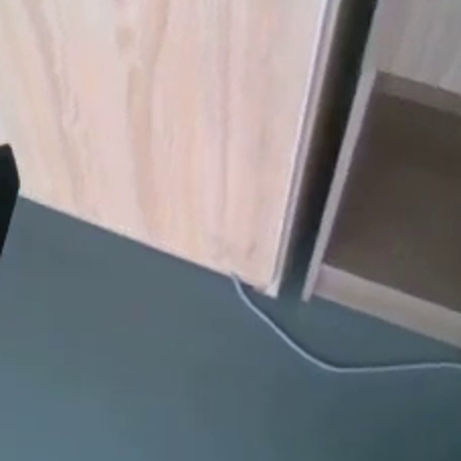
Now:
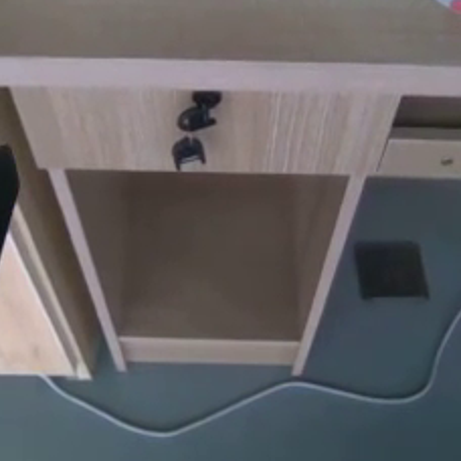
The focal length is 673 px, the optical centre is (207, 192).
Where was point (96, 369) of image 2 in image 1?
[283, 290]
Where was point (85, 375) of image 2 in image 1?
[273, 292]
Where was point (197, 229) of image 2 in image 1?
[415, 195]
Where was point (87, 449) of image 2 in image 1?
[259, 356]
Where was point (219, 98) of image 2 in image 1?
out of view
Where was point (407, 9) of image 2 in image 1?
out of view
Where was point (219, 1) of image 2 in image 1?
out of view
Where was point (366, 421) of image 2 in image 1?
out of view
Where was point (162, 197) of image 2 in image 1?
[390, 157]
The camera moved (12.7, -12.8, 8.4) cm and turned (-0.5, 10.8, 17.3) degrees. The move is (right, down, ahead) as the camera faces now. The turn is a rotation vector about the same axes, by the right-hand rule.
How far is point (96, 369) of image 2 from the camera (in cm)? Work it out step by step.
Match in image 1: (283, 290)
Lens distortion: small
Without the rotation = (283, 290) rotated by (0.5, -10.8, -17.3) degrees = (182, 276)
Shift in y = 276 - 369 = -93 px
Pixels from centre = 276 - 192 = 84 px
Depth = (focal length × move down - pixels from centre × move ahead) / shift = (673 × (-12.8) - 84 × 8.4) / (-93) = (-8614.4 - 705.6) / (-93) = -9320 / (-93) = 100.2 cm
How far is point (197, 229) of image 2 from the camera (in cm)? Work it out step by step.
Match in image 1: (415, 195)
Lens distortion: small
Without the rotation = (415, 195) rotated by (0.5, -10.8, -17.3) degrees = (275, 148)
Shift in y = 148 - 229 = -81 px
Pixels from centre = 148 - 192 = -44 px
Depth = (focal length × move down - pixels from centre × move ahead) / shift = (673 × (-12.8) - (-44) × 8.4) / (-81) = (-8614.4 - (-369.6)) / (-81) = -8244.8 / (-81) = 101.8 cm
